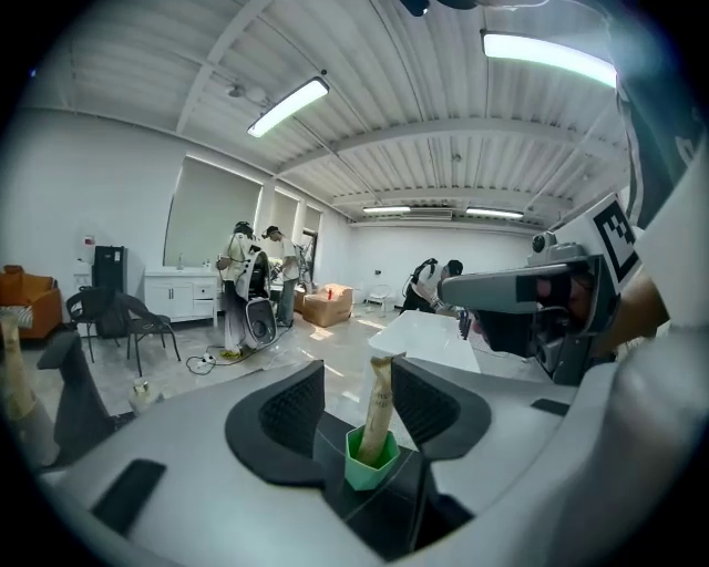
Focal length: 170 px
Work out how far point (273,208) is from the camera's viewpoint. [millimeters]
3140 millimeters
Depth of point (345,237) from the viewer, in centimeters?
526.0 centimeters
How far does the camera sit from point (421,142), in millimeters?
1834 millimeters
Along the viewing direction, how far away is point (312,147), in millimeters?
2206 millimeters
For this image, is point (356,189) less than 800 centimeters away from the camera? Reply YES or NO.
YES
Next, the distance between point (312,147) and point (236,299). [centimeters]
248.2 centimeters
